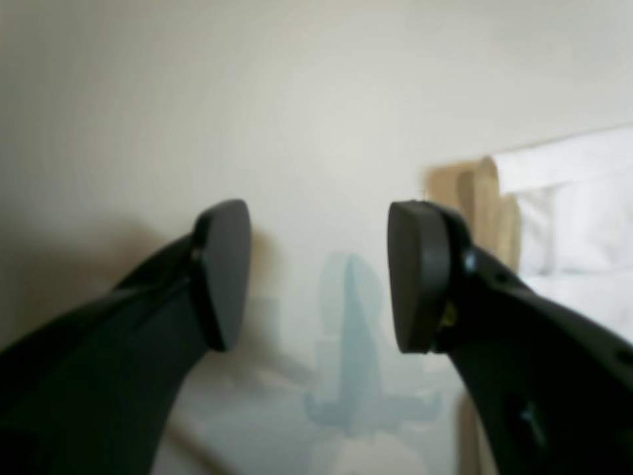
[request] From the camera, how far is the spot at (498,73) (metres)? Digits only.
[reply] 0.18
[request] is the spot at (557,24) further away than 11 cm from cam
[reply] Yep.
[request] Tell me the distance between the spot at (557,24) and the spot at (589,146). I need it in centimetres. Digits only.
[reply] 6
